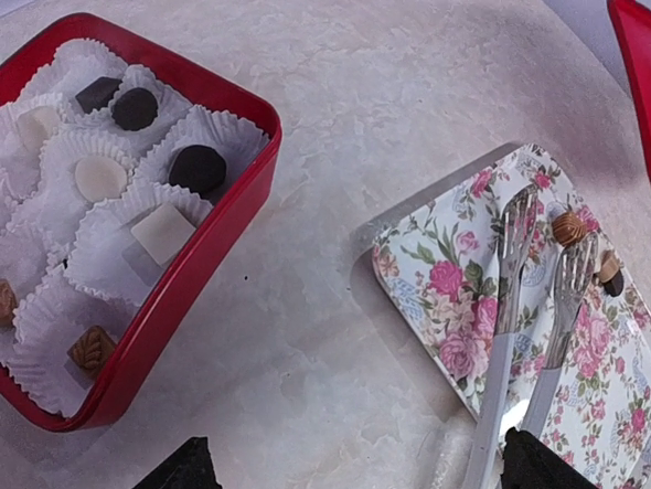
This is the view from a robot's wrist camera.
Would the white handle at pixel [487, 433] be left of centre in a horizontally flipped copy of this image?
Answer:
yes
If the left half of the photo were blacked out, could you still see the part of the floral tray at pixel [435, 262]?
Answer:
yes
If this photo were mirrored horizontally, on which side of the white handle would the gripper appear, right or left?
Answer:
right
